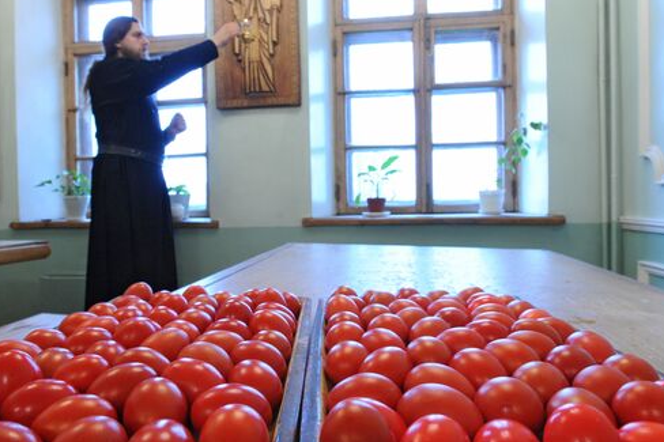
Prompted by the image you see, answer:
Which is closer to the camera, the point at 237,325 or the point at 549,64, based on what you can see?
the point at 237,325

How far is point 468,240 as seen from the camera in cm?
305

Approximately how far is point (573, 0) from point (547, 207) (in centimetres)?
111

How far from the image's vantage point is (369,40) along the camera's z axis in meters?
3.50

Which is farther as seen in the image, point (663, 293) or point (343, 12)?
point (343, 12)

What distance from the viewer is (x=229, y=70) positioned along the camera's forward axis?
10.2 ft

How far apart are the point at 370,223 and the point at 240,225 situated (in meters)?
0.78

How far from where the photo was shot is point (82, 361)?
0.61 meters

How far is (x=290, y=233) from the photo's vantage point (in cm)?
316

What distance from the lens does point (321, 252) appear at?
2.15 meters

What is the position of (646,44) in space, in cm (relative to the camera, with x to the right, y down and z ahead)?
(143, -81, 248)

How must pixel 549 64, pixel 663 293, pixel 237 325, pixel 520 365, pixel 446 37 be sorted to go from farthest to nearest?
pixel 446 37 > pixel 549 64 > pixel 663 293 > pixel 237 325 > pixel 520 365

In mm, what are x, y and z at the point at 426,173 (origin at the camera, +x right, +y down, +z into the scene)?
(602, -306, 3442)

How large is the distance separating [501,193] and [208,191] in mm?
1784

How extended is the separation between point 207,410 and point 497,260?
1517 millimetres

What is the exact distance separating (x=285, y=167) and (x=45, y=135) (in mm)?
1767

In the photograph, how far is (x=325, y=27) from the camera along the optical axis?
3.35 m

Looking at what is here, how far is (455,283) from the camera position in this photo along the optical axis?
139cm

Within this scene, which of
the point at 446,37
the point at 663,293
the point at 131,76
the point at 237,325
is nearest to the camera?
the point at 237,325

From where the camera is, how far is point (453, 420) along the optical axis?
17.8 inches

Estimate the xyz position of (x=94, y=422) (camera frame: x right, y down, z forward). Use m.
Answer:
(-0.19, 0.17, 0.43)

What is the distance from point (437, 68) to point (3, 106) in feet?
9.20
